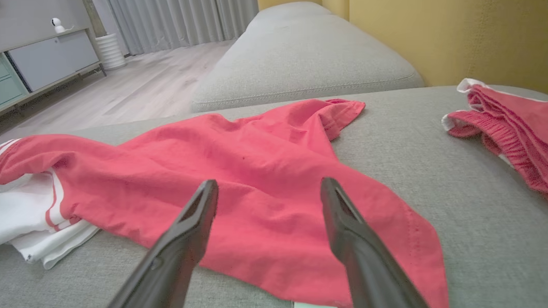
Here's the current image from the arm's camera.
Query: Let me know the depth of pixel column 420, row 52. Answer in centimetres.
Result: Approximately 62.1 cm
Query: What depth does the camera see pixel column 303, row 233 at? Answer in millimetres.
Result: Approximately 175 mm
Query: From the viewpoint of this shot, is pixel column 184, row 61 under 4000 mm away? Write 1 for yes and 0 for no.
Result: 1
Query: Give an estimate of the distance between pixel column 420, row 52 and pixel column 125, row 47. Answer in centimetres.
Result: Approximately 406.9 cm
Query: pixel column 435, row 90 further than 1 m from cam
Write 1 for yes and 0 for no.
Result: 0
